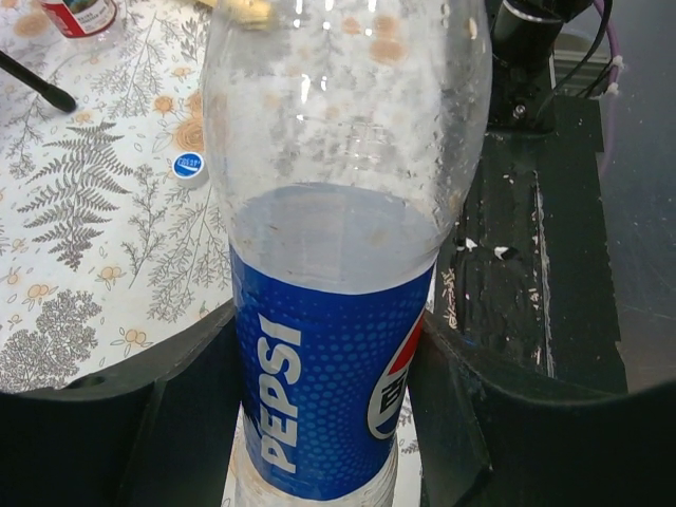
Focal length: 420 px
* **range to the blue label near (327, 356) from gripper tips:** 5 cm.
